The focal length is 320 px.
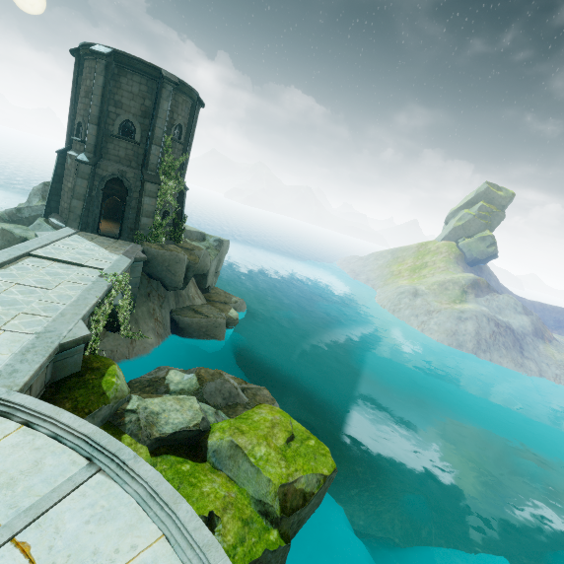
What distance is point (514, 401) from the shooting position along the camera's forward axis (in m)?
30.8

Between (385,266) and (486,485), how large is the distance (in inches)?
1782

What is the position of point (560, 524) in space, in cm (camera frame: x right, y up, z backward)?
(1882, -1638, -2089)

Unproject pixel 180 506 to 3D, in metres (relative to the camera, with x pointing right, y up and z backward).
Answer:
(-1.53, -3.41, -4.77)

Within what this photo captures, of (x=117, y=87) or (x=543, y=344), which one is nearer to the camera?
(x=117, y=87)

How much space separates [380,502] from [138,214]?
22.8 metres

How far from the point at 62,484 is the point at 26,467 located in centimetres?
67

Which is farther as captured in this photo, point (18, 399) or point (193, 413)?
point (193, 413)

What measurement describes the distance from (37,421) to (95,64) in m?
19.4

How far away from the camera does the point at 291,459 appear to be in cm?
926

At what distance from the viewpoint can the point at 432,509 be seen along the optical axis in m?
18.8

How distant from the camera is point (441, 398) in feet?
104

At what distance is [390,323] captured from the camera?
138ft

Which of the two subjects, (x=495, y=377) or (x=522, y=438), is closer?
(x=522, y=438)

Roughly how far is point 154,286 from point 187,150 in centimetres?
941

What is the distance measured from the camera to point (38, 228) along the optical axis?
1926 cm

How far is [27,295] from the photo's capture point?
9975 millimetres

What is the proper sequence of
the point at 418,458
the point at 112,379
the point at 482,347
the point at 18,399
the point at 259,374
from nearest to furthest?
the point at 18,399, the point at 112,379, the point at 418,458, the point at 259,374, the point at 482,347

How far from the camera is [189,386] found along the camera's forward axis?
12809 millimetres

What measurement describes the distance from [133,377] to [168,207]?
10.6m

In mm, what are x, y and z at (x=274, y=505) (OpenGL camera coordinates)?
(-189, -5824, -8151)

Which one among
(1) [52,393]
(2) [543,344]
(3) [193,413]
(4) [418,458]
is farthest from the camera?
(2) [543,344]

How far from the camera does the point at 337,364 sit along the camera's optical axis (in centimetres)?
3591
